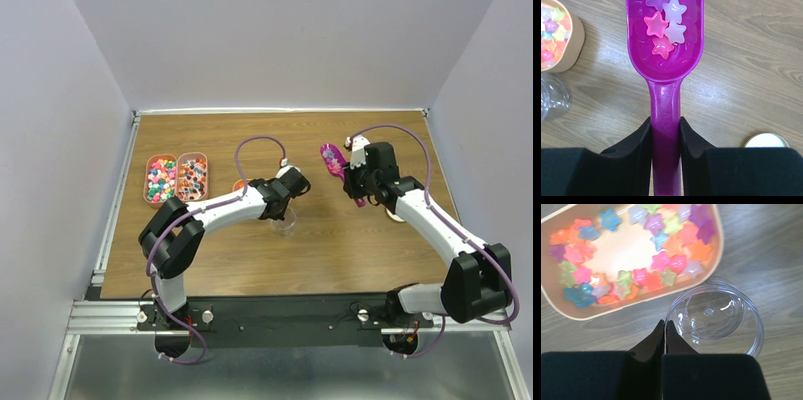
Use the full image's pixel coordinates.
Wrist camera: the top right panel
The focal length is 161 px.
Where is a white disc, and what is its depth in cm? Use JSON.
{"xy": [766, 140], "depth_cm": 27.4}
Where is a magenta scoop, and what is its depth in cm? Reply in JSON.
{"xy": [664, 96], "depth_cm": 11.5}
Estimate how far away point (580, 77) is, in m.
0.264
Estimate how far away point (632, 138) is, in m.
0.096
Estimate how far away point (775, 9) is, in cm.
26.4
